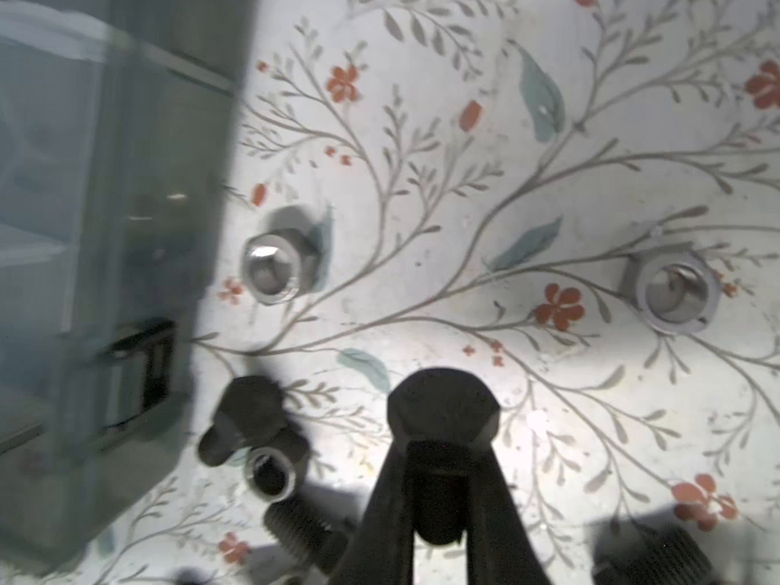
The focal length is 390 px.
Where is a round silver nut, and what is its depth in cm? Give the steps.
Pixel: (278, 255)
Edge pixels: (241, 274), (318, 259)
Size in the image = √((318 − 241)² + (274 − 259)²) = 78 px
Actual size ≈ 2.7 cm
Distance = focal length × actual size ÷ size in the image = 390 × 2.7 ÷ 78 = 13.5 cm
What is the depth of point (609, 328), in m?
0.13
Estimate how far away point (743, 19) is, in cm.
11.7
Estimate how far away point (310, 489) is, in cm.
15.2
